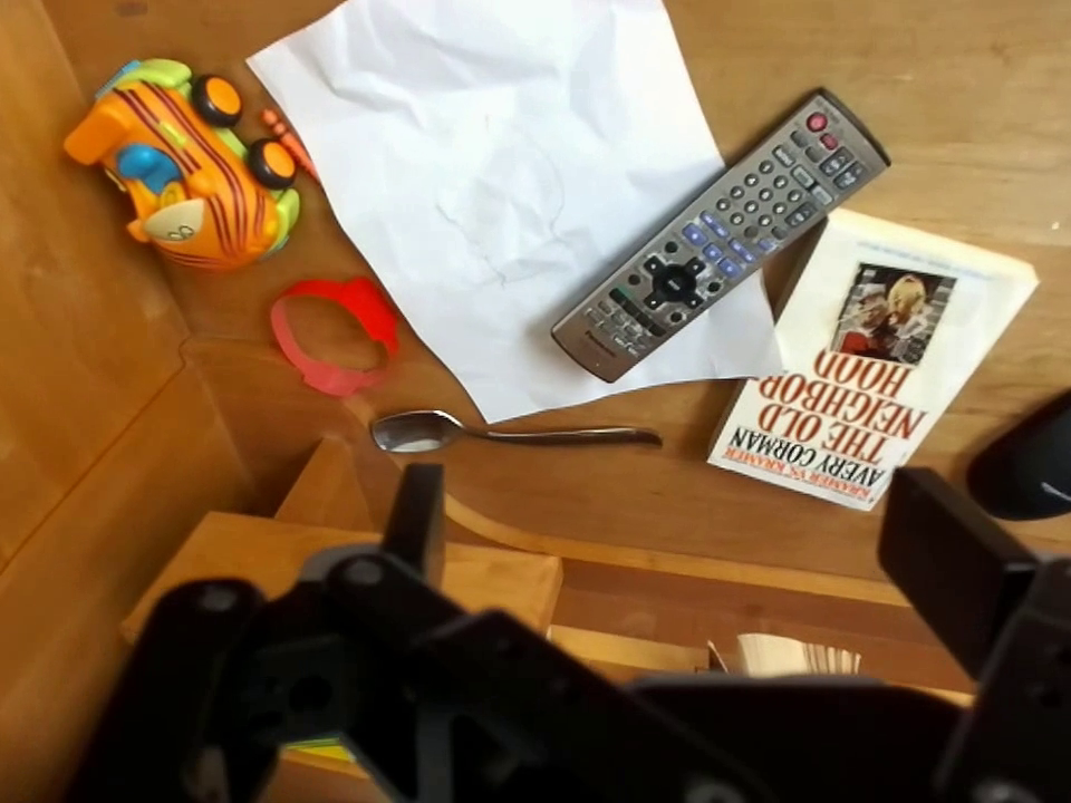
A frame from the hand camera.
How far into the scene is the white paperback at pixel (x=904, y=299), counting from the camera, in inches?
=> It's 16.4 inches away.
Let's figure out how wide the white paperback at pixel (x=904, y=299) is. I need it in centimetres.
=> Around 10.6 centimetres across.
